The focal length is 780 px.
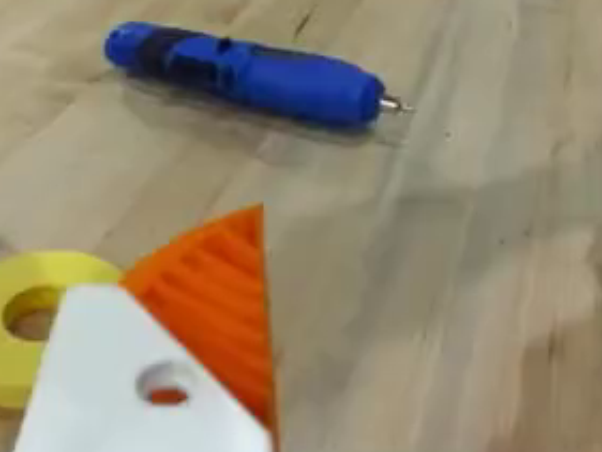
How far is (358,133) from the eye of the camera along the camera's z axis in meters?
0.549

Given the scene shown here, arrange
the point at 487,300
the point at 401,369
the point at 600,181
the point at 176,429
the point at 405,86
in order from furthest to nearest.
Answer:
the point at 405,86 > the point at 600,181 > the point at 487,300 > the point at 401,369 > the point at 176,429

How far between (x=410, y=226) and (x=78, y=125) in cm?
23.3

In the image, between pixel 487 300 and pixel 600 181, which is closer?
pixel 487 300

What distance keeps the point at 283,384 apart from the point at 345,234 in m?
0.120

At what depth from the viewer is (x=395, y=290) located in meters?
0.426

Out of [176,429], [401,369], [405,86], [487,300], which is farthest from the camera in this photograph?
[405,86]

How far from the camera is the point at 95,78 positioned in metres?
0.575

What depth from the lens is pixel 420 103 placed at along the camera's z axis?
0.593 m

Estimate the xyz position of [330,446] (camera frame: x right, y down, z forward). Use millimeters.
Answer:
(13, 95, 342)

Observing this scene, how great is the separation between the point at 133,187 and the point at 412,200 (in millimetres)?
173

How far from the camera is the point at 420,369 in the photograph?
38.4 cm

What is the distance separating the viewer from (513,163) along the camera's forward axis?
540mm

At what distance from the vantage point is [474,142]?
1.832 feet

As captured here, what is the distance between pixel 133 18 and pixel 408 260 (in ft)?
1.176

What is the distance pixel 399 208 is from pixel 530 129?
0.512 feet

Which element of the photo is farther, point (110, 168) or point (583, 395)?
point (110, 168)

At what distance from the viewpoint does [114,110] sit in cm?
54.2

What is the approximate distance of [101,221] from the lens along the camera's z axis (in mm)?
443

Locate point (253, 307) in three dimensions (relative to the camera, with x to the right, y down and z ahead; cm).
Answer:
(-1.0, 1.7, 16.2)

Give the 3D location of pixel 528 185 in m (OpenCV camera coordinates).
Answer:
(0.149, -0.027, 0.520)

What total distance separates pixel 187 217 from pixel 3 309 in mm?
126
